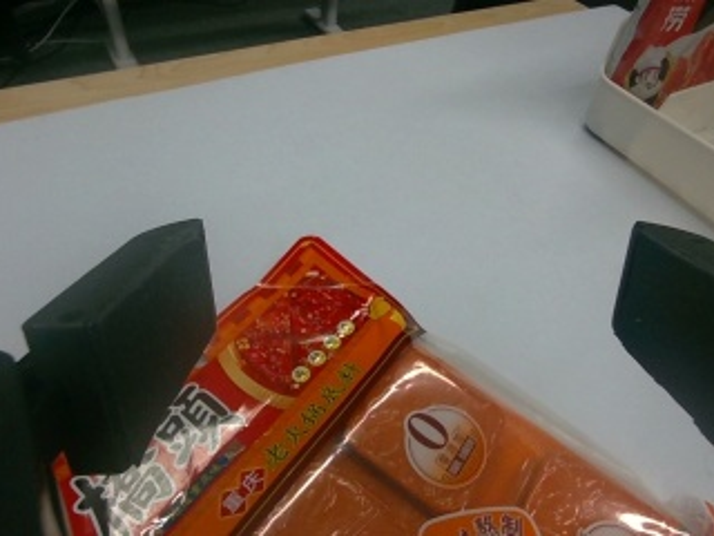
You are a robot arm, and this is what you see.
- Is point (637,378) more than 120 mm from where the picture was taken? Answer yes or no.
- yes
- Is point (119,467) more than 100 mm from where the picture was taken? Answer yes or no.
- no
- Is point (230,407) more than 120 mm from where the picture was taken? Answer yes or no.
- yes
- Is point (645,505) more than 100 mm from where the picture was taken? Answer yes or no.
- yes
- Is point (478,54) more than 790 mm from where the picture was taken? Answer yes or no.
- no
- Is point (639,481) more than 90 mm from where the picture was taken? Answer yes or no.
- yes
- how far away is point (703,456) from the camera in this shot
- about 232 mm
- Can you estimate how far point (639,481) is from point (119,467)?
- about 238 mm
